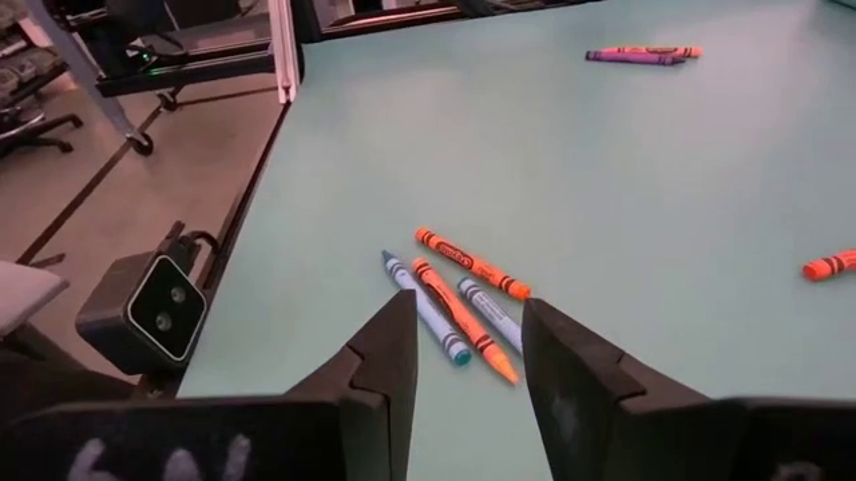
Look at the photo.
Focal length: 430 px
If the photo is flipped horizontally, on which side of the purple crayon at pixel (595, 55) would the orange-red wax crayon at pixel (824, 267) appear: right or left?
left
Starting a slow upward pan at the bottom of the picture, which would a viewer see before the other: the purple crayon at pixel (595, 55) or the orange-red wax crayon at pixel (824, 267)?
the orange-red wax crayon
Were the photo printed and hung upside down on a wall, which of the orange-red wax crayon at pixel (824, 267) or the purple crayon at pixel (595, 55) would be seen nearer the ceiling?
the orange-red wax crayon
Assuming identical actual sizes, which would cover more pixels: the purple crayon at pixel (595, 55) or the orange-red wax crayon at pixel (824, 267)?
the orange-red wax crayon
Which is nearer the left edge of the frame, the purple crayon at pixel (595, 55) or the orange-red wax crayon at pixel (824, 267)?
the purple crayon
